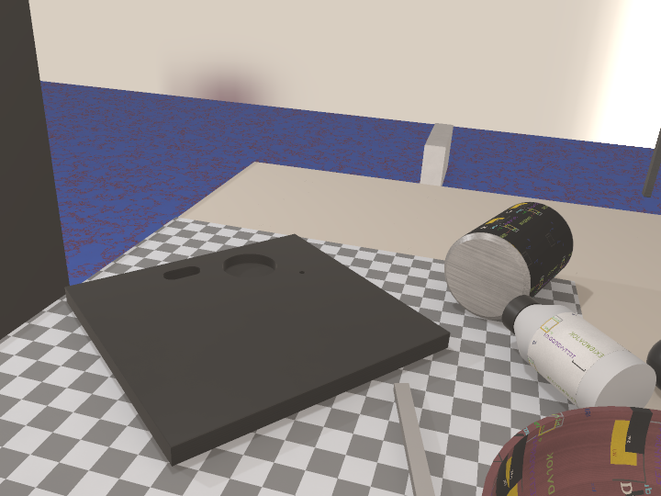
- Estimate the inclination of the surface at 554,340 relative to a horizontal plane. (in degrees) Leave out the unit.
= 51
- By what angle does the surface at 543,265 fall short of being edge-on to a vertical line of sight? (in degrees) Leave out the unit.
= 18
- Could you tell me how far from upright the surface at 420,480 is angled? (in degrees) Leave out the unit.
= 90
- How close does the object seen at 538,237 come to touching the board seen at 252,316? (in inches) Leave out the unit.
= 2
